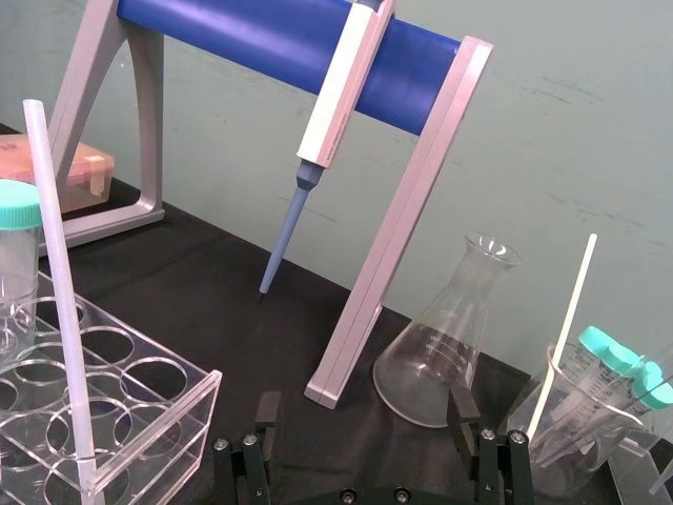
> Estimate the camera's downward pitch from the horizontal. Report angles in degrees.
Approx. 25°.
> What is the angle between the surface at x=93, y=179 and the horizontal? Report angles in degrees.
Approx. 85°.
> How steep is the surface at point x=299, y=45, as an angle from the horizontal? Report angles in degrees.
Approx. 75°.
